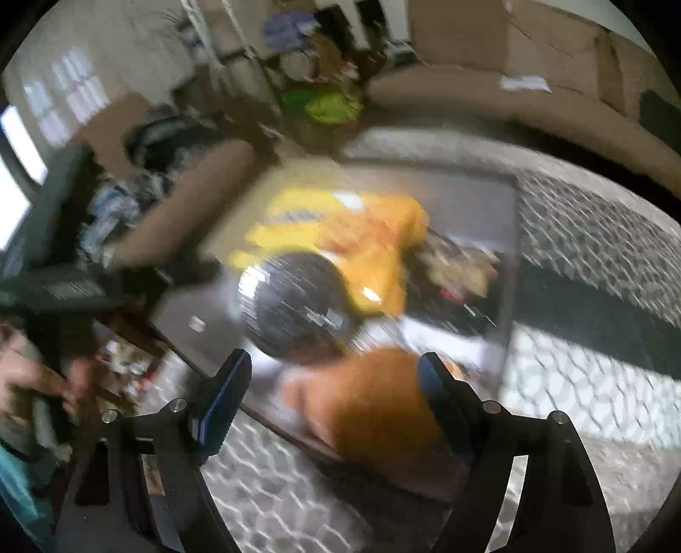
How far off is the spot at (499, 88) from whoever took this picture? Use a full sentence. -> Relative to the camera, the spot at (499, 88) sits at a depth of 26.0 inches.
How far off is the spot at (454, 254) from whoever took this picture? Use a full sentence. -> Relative to the camera, the spot at (454, 254) sits at a depth of 10.7 inches.
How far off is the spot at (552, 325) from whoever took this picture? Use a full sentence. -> Relative to the camera, the spot at (552, 325) sits at a depth of 8.5 inches.
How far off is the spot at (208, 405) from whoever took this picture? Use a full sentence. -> Relative to the camera, the spot at (208, 405) sits at a depth of 3.0 inches.
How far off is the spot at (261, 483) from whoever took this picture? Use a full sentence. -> Relative to the camera, the spot at (261, 483) sits at a depth of 8.4 inches.
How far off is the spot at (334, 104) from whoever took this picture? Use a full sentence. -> Relative to the camera, the spot at (334, 104) sits at a depth of 44.4 inches.
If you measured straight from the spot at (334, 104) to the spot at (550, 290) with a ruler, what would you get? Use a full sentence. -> The spot at (334, 104) and the spot at (550, 290) sit about 51.4 inches from each other.
